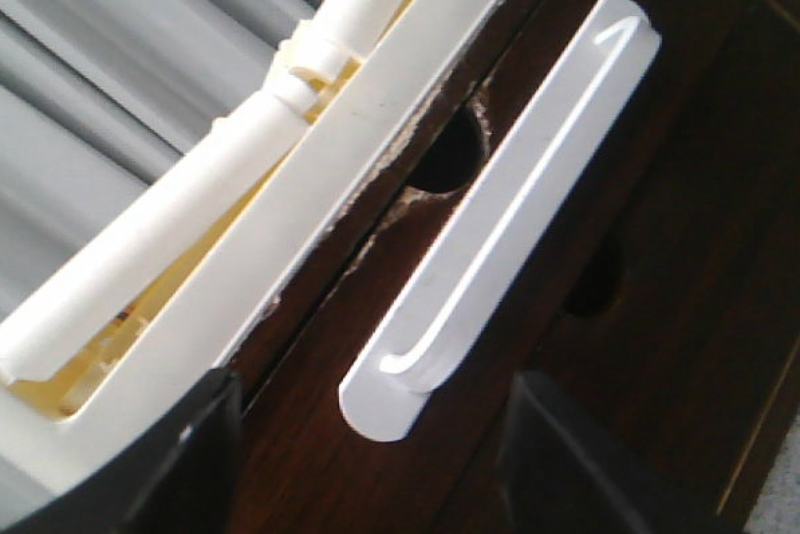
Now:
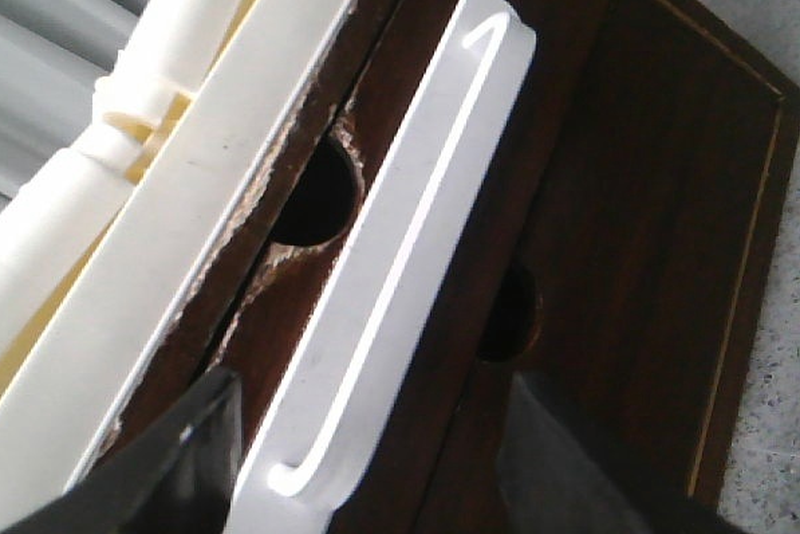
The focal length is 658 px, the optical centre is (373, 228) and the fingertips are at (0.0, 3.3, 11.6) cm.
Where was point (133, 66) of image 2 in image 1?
[318, 32]
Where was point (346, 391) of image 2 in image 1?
[452, 302]
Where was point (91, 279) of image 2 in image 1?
[271, 190]
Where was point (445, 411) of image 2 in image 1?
[527, 347]
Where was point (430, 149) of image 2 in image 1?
[549, 127]
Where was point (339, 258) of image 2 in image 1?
[459, 206]
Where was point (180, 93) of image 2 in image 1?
[352, 57]
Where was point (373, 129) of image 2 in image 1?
[503, 104]
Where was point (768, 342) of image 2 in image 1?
out of view
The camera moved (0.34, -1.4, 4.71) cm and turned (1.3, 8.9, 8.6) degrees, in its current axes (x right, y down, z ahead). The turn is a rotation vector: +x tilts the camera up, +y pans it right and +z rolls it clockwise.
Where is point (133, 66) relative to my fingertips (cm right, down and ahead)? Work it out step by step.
Match in image 1: (318, 32)
Lens distortion: small
Without the rotation = (318, 32) rotated by (-1.3, -8.9, -8.6) degrees = (185, 61)
Parallax in x = 185 − 133 = 52 px
Pixels from centre = 185 − 373 = -188 px
Depth = (focal length × move right − pixels from centre × move ahead) / parallax = (658 × 0.34 − (-188) × 4.71) / 52 = (223.72 − (-885.48)) / 52 = 1109.2 / 52 = 21.3 cm
Right of the camera = (x − centre x) × depth / focal length = (133 − 373) × 21.3 / 658 = -7.8 cm
Down from the camera = (y − centre y) × depth / focal length = (66 − 228) × 21.3 / 658 = -5.2 cm
Offset = (right, down, depth) − fingertips = (-7.8, -5.2, 21.3) − (0.0, 3.3, 11.6) = (-7.8, -8.5, 9.7) cm
If I closed now, would that point be between the fingertips? no
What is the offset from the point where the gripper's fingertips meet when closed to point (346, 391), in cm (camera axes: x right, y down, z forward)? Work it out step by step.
Match in image 1: (452, 302)
Lens distortion: small
Without the rotation = (452, 302) rotated by (-1.3, -8.9, -8.6) degrees = (361, 312)
Parallax in y = 312 − 391 = -79 px
Pixels from centre = 312 − 228 = 84 px
Depth = (focal length × move down − pixels from centre × move ahead) / parallax = (658 × (-1.4) − 84 × 4.71) / (-79) = (-921.2 − 395.64) / (-79) = -1316.84 / (-79) = 16.7 cm
Right of the camera = (x − centre x) × depth / focal length = (346 − 373) × 16.7 / 658 = -0.7 cm
Down from the camera = (y − centre y) × depth / focal length = (391 − 228) × 16.7 / 658 = 4.1 cm
Offset = (right, down, depth) − fingertips = (-0.7, 4.1, 16.7) − (0.0, 3.3, 11.6) = (-0.7, 0.8, 5.1) cm
If I closed now, would that point be between the fingertips? no
